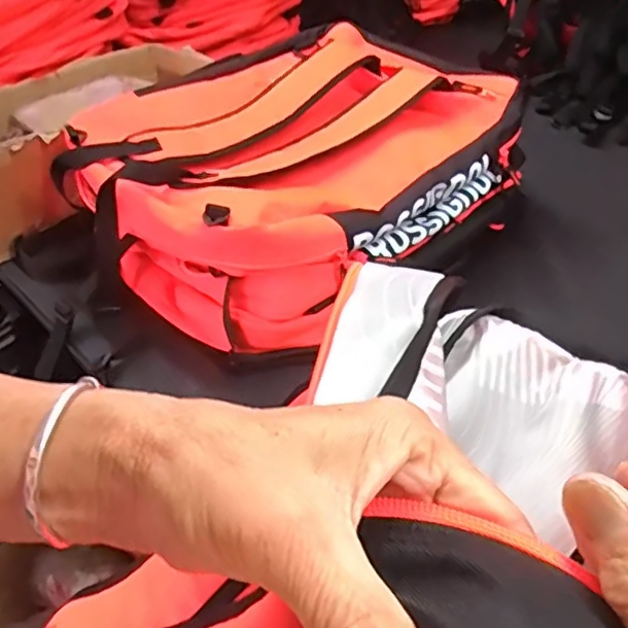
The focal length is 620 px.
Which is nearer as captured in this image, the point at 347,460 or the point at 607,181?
the point at 347,460

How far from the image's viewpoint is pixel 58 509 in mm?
208

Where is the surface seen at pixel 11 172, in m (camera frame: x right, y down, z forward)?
(-0.366, -0.172, 0.756)

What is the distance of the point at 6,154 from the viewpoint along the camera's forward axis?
741 millimetres

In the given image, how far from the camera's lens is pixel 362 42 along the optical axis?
3.045 ft

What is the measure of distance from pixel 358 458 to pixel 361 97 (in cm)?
72.9

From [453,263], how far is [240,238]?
0.288m

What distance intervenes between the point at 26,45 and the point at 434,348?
2.796 ft

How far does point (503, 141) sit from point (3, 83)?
708mm

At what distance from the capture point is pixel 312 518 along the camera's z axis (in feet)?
0.522

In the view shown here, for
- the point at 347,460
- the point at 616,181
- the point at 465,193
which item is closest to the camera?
the point at 347,460

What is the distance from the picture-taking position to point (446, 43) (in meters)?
1.542

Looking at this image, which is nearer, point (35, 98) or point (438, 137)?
point (438, 137)

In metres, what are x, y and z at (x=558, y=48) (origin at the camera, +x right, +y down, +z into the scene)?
(0.472, -0.511, 1.203)

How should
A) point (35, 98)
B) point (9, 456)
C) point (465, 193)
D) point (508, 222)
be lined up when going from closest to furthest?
point (9, 456) < point (465, 193) < point (508, 222) < point (35, 98)

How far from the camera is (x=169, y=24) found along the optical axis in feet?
3.601

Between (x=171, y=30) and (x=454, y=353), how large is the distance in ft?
2.928

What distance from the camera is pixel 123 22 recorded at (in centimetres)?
103.2

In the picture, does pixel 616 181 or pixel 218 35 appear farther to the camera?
pixel 218 35

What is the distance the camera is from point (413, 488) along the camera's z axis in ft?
0.600

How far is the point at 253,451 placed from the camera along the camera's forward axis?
6.96 inches

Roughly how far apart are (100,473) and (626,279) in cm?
70.0

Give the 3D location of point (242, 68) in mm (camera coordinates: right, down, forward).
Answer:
(-100, -341, 868)
